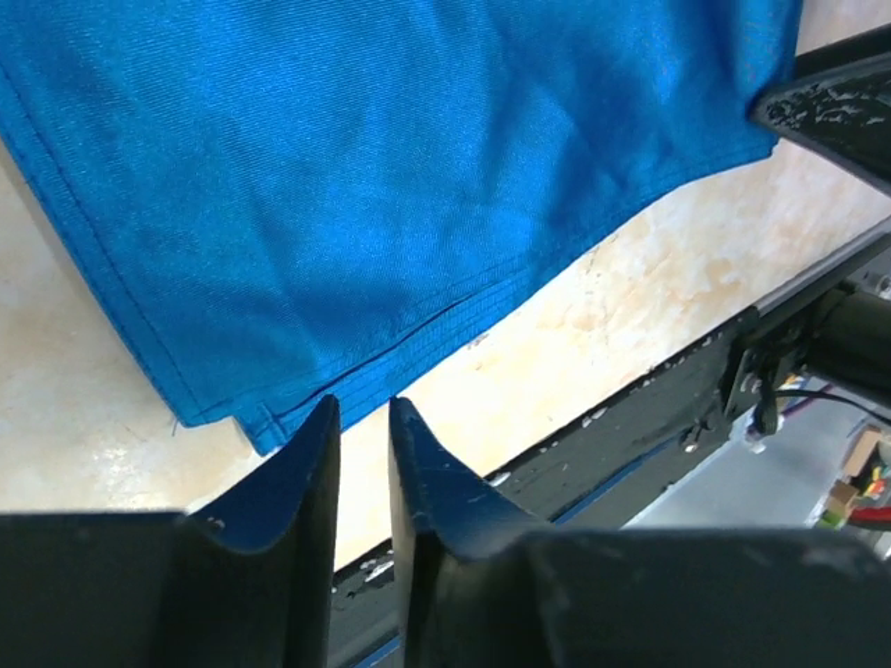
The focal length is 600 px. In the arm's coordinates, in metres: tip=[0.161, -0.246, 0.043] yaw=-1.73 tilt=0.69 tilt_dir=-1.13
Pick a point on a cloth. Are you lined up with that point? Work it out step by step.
Cloth: pixel (323, 170)
Going straight down, the gripper lands at: (303, 358)
Gap right in the image ≈ 0.008 m
Gap up in the image ≈ 0.052 m
Image right, in the arm's axes = (cos(yaw), sin(yaw)) = (cos(-1.73), sin(-1.73)) = (-0.159, -0.987)
Image up, in the arm's axes = (-sin(yaw), cos(yaw)) = (0.987, -0.159)
Move = gap right · image right + gap up · image up = 0.008 · (-0.159, -0.987) + 0.052 · (0.987, -0.159) = (0.050, -0.016) m
Goal = tip + move = (0.161, -0.246) + (0.050, -0.016) = (0.211, -0.262) m
Distance to move = √(0.050² + (-0.016)²) = 0.052 m
Lined up (within 0.02 m)? 0.052 ≥ 0.02, so no
